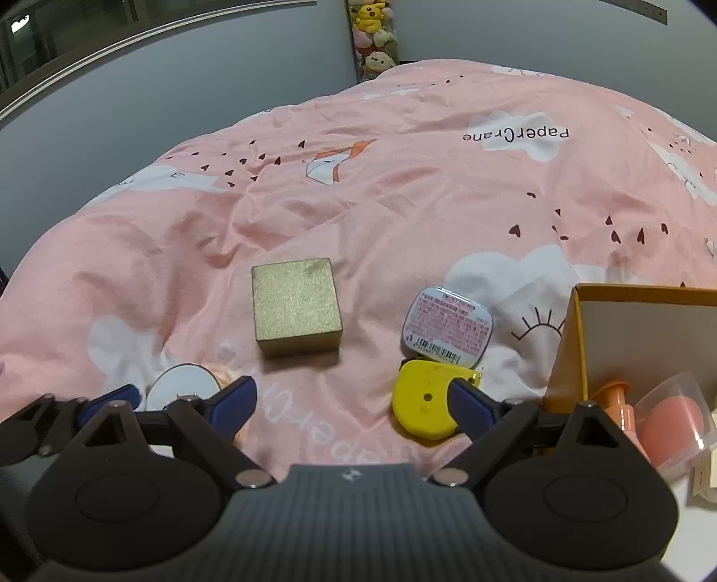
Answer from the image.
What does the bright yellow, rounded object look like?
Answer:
A small tape measure
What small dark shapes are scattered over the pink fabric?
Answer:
Small dark hearts are scattered over it.
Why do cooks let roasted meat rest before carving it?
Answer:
Resting helps the meat keep its juices when it is cut.
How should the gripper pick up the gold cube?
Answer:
Grip two opposite sides gently
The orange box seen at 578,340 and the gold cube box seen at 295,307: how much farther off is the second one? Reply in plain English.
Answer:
Measured from the camera, the gold cube box seen at 295,307 sits behind the orange box seen at 578,340 by 0.093 m.
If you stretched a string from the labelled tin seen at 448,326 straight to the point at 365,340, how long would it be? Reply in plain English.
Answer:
The estimated distance from the point at 365,340 to the labelled tin seen at 448,326 is 0.060 m.
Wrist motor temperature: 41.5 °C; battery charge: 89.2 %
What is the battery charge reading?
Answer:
The battery charge is 89.2 %.
